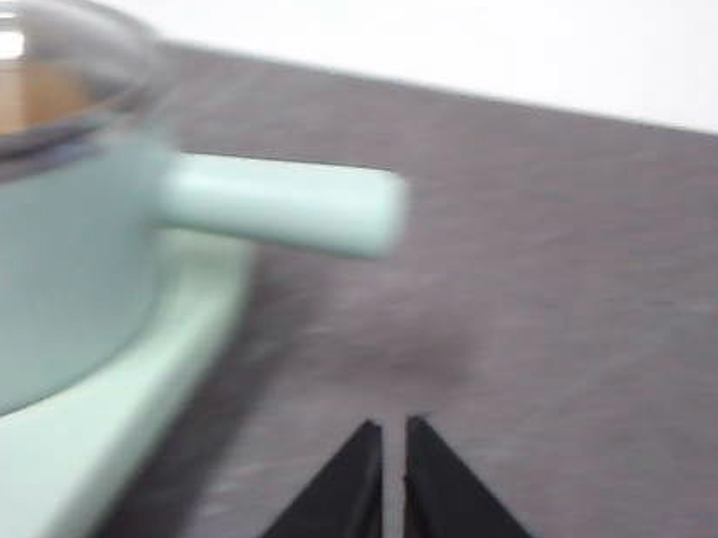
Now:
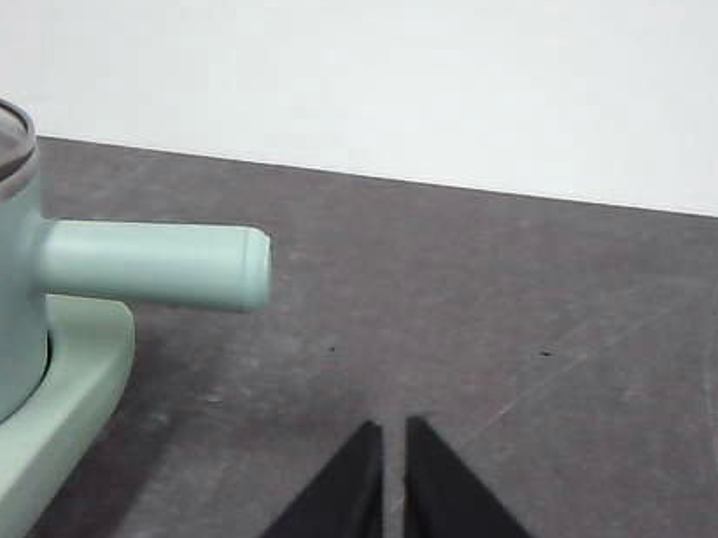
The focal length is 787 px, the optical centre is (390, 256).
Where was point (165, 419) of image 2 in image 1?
[269, 350]
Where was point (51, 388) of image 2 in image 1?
[164, 319]
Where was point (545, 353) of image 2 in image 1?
[658, 302]
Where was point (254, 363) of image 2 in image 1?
[358, 294]
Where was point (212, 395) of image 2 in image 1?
[316, 326]
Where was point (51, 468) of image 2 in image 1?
[164, 398]
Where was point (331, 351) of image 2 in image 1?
[435, 286]
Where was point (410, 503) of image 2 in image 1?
on the gripper
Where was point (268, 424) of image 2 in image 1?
[370, 359]
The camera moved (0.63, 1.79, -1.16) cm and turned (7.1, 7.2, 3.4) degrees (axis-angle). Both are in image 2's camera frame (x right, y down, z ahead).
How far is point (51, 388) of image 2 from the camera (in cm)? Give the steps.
Same point in image 1: (164, 319)
Lens distortion: small
Corrected for the turn = (164, 319) rotated by (-7.1, -7.2, -3.4) degrees = (54, 441)
Shift in y = 441 - 388 = 53 px
Pixels from centre = 441 - 256 = 185 px
Depth = (focal length * move down - pixels from centre * move ahead) / shift = (787 * 1.79 - 185 * (-1.16)) / 53 = (1408.73 - (-214.6)) / 53 = 1623.33 / 53 = 30.6 cm
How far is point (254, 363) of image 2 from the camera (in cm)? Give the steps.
Same point in image 1: (358, 294)
Lens distortion: small
Corrected for the turn = (358, 294) rotated by (-7.1, -7.2, -3.4) degrees = (262, 399)
Shift in y = 399 - 363 = 36 px
Pixels from centre = 399 - 256 = 143 px
Depth = (focal length * move down - pixels from centre * move ahead) / shift = (787 * 1.79 - 143 * (-1.16)) / 36 = (1408.73 - (-165.88)) / 36 = 1574.61 / 36 = 43.7 cm
